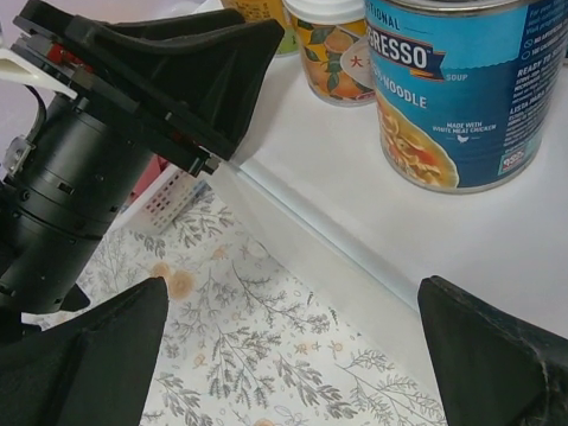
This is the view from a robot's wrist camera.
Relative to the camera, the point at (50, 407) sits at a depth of 80 mm.
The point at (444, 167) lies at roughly 219 mm from the camera.
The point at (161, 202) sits 615 mm from the camera.
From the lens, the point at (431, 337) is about 137 mm away.
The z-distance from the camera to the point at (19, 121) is 680 mm.
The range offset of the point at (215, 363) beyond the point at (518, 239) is 337 mm.
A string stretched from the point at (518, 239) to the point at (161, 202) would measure 483 mm.
